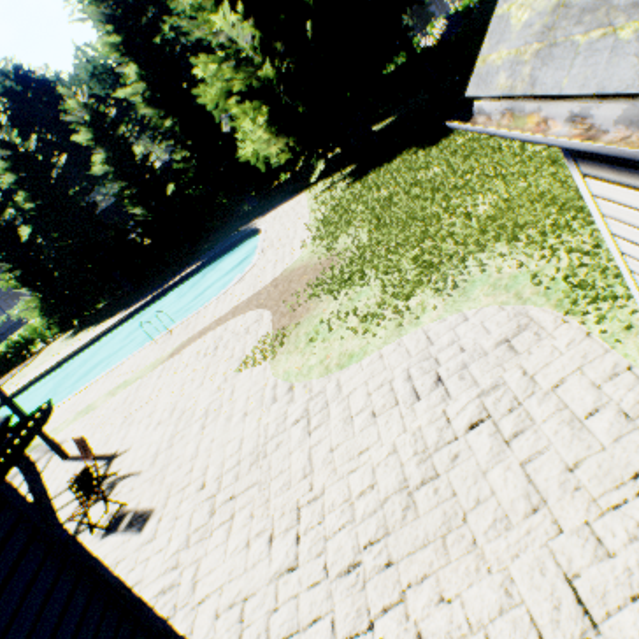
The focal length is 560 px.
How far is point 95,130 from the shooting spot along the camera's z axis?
34792mm

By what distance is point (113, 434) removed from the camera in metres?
15.0

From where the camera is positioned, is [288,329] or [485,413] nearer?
[485,413]

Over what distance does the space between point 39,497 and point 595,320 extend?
19.9ft

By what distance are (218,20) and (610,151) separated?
22.5 m

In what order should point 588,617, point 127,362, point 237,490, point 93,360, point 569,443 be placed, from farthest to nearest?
point 93,360, point 127,362, point 237,490, point 569,443, point 588,617

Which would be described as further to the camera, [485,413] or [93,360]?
[93,360]

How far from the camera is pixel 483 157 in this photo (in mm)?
15048

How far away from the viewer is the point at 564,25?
2.80m

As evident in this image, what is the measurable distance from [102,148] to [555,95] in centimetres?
3764

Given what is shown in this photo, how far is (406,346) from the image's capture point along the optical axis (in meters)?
9.19

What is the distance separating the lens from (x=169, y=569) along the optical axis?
8226 millimetres

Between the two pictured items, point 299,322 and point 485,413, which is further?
point 299,322

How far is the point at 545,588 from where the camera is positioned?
459 centimetres

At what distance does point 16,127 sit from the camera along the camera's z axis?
5124 cm

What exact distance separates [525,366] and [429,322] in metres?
2.63

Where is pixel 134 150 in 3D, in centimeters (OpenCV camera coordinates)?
(-1186, -1100, 3608)

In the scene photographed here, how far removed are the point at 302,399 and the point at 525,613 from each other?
5823 millimetres

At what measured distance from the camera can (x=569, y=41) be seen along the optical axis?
2.70 meters

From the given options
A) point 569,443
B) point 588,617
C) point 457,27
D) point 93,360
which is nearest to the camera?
point 588,617

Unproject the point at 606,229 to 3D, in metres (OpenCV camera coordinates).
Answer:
(2.04, -0.65, 3.87)

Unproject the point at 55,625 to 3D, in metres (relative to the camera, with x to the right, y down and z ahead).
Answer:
(-1.87, 2.16, 4.21)

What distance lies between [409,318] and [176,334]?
12060mm
